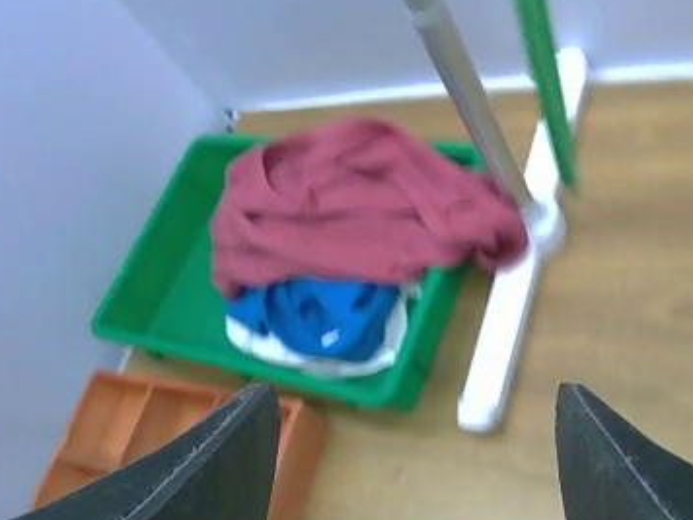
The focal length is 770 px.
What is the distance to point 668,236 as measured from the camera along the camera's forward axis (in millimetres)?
595

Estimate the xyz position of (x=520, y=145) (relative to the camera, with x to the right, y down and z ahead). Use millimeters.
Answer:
(168, -110, 726)

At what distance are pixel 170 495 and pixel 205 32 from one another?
2.821 ft

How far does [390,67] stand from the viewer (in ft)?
2.734

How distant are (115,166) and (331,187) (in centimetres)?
31.6

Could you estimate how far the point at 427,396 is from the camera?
2.074 feet

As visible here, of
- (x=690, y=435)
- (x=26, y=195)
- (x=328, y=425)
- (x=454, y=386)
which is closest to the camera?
(x=690, y=435)

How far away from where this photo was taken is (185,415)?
718mm

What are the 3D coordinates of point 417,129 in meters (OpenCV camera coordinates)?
(0.076, -0.137, 0.810)

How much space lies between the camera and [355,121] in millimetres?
722

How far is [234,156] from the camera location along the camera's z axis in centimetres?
85.5

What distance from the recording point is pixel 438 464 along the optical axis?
595mm

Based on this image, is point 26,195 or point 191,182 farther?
point 191,182

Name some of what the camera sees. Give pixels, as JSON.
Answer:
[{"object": "thin dark-green hanger", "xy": [528, 6]}]

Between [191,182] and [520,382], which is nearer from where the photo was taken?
[520,382]

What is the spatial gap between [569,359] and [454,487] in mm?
135

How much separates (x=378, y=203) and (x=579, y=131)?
200mm

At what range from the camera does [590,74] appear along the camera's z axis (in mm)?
719
